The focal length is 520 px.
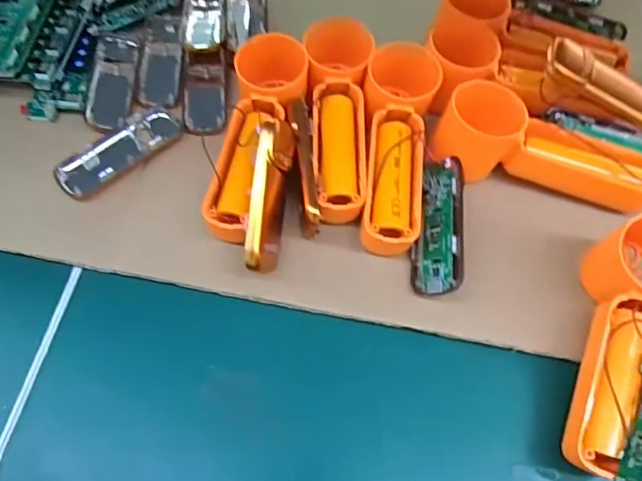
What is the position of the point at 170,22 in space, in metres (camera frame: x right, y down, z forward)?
(-0.111, -0.161, 0.375)

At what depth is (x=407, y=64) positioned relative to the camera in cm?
32.5

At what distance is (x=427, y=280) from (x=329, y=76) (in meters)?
0.137

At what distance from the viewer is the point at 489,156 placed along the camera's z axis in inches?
12.69

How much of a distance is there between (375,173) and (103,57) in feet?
0.682

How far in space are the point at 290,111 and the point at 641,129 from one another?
21.4cm

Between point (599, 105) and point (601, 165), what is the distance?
3.8 cm

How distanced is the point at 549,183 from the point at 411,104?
0.095 meters

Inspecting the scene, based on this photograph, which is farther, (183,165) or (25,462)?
(183,165)

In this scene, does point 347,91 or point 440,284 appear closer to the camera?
point 440,284

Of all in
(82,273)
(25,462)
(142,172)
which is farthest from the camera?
(142,172)

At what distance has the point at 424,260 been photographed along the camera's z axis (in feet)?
0.967

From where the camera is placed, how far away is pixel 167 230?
32.7 centimetres

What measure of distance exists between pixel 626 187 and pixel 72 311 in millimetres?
322

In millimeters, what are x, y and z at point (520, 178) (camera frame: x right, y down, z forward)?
(120, -37, 324)

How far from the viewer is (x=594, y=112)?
32.5 cm

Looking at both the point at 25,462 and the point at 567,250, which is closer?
the point at 25,462

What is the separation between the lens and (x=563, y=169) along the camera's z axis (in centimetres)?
31.8

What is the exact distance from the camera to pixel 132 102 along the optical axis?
33.6 centimetres

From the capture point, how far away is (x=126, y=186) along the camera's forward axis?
315 millimetres

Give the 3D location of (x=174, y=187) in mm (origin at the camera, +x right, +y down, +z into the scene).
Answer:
(-95, -34, 330)

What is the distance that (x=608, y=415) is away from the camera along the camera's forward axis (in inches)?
9.93

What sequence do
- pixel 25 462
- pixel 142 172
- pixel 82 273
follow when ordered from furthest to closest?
1. pixel 142 172
2. pixel 82 273
3. pixel 25 462
